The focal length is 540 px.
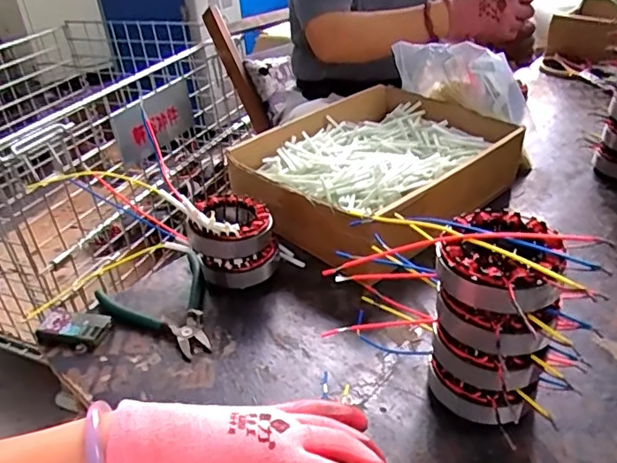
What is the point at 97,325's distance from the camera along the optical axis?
536mm

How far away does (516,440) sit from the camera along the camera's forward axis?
415mm

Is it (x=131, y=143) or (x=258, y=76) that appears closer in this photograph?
(x=131, y=143)

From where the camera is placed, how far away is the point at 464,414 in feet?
1.437

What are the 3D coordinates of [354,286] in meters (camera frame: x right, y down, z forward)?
(0.049, 0.059, 0.572)

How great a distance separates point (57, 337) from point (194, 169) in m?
0.904

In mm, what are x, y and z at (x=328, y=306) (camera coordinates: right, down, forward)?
(21, 78, 558)

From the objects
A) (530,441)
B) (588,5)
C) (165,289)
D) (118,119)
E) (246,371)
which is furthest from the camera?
(588,5)

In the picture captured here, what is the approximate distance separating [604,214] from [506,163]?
0.446 ft

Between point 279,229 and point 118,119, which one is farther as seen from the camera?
point 118,119

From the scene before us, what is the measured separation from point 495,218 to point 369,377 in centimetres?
18.2

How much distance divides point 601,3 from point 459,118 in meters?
0.732

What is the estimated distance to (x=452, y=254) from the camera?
373mm

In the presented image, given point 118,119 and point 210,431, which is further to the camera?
point 118,119

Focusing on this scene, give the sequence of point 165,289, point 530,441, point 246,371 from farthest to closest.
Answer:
point 165,289 → point 246,371 → point 530,441

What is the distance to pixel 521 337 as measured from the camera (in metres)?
0.374

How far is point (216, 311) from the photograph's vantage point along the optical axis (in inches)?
22.14

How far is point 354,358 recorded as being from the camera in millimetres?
499

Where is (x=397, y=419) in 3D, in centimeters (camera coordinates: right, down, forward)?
(7.3, 15.5, 44.2)

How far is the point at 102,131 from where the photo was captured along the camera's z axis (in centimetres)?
110.7

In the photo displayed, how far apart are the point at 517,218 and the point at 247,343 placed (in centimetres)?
27.3

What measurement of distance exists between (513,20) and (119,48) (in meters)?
1.216

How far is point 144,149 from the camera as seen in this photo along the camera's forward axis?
1.165 m
